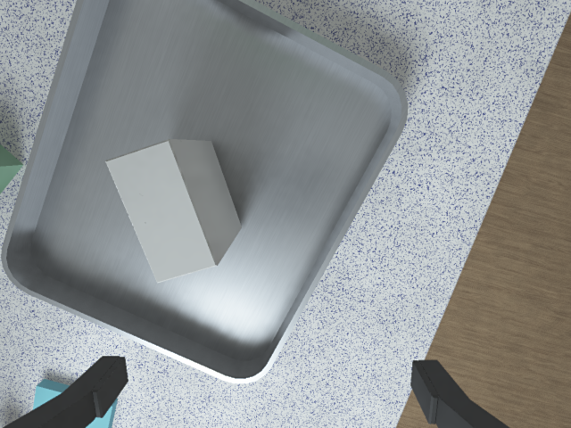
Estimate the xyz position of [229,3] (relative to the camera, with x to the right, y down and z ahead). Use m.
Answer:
(-0.038, -0.142, 0.213)

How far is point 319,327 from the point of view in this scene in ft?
0.90

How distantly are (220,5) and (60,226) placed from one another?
0.698ft

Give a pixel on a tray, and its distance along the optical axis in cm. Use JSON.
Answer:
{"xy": [269, 146], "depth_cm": 24.1}

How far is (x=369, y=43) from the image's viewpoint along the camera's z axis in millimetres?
226

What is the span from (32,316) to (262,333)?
20.5cm

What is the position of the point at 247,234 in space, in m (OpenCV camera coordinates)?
(-0.031, 0.016, 0.256)

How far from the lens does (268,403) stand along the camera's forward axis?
29.3cm

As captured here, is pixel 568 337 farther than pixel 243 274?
Yes

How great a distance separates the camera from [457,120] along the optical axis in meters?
0.24

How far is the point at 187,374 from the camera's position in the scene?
289mm

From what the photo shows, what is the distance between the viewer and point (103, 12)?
22.2 cm

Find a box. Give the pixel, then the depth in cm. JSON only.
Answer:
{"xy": [177, 205], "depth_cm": 16.7}

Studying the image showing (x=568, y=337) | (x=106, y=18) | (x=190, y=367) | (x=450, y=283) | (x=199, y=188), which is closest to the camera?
(x=199, y=188)

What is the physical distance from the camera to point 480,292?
4.060 feet

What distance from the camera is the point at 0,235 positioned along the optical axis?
0.872 ft

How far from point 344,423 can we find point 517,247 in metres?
1.22

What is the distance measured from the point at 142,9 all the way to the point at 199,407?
335mm

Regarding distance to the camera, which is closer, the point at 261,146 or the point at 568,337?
the point at 261,146
